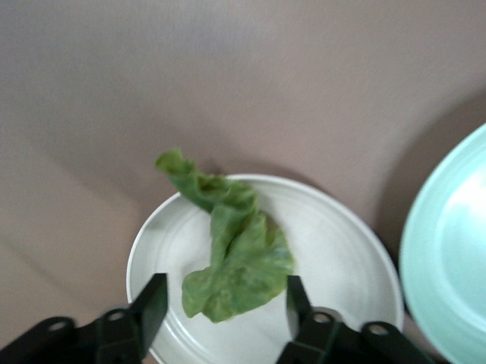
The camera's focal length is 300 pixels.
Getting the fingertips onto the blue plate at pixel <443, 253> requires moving 133 millimeters right, 18 millimeters up and 19 millimeters forward.
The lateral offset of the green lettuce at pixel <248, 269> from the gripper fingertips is 12 millimeters right.
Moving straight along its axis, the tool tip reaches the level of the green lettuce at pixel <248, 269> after 25 millimeters.
